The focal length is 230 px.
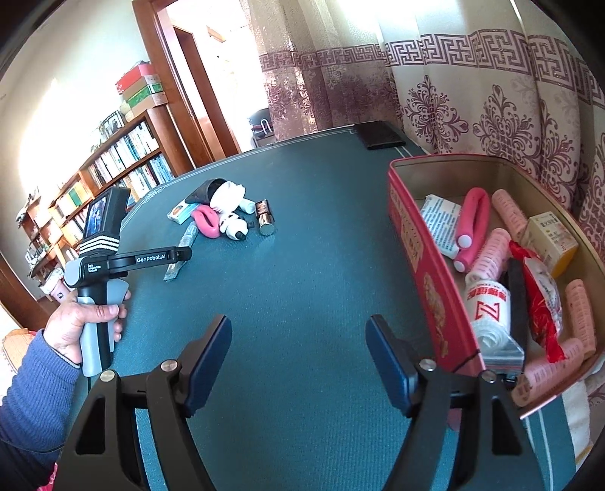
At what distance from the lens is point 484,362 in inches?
3.71

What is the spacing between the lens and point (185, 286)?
26.3 cm

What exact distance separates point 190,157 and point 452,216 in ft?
5.191

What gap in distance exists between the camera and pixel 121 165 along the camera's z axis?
1.159m

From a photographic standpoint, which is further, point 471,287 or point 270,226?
point 270,226

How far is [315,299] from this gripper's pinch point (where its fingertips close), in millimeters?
73

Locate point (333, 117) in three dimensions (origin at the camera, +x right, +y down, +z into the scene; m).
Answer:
(0.093, -0.372, 0.529)

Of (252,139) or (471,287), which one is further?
(252,139)

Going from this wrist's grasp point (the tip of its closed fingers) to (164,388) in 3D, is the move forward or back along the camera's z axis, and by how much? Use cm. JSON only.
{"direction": "back", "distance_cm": 7.2}

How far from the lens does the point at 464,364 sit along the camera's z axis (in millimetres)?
85

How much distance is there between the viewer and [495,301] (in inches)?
4.04

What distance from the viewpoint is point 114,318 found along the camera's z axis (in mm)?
206

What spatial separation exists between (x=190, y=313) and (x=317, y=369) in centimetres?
15.3

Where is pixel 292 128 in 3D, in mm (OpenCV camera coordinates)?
(-17, -350, 560)

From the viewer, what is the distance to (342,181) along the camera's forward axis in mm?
329

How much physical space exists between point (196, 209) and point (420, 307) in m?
0.353

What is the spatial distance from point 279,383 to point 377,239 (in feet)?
0.539

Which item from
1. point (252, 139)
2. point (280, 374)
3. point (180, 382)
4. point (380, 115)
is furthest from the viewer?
point (252, 139)

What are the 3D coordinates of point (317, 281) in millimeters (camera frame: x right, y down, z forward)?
(18, 23, 214)

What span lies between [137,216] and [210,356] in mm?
618

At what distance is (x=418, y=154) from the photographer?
332 millimetres

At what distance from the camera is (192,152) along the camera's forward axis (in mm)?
1317

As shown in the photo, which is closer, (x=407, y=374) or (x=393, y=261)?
(x=407, y=374)

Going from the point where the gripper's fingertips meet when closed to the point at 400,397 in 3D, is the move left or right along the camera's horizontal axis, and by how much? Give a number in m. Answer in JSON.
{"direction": "right", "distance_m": 0.034}

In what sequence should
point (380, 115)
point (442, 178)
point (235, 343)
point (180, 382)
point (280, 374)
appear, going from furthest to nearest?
point (380, 115)
point (442, 178)
point (235, 343)
point (280, 374)
point (180, 382)

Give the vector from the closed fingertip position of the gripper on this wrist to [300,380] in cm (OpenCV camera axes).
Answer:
(0.1, 5.3, 2.3)

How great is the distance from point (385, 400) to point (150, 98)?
1576 millimetres
